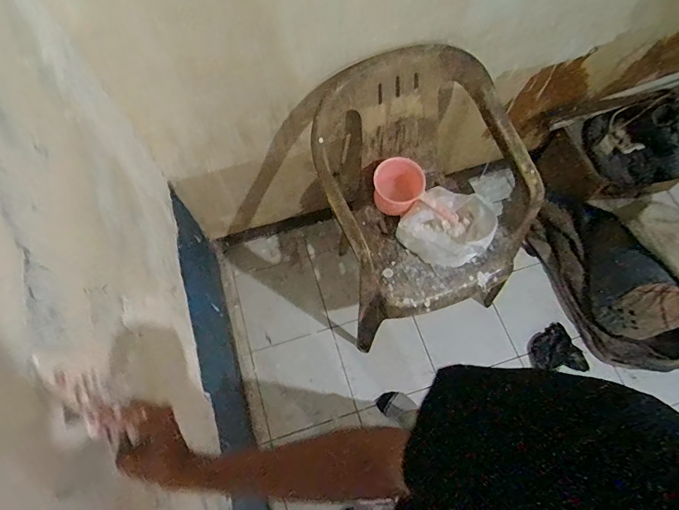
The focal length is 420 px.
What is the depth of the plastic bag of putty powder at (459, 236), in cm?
114.7
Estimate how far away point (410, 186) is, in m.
1.127
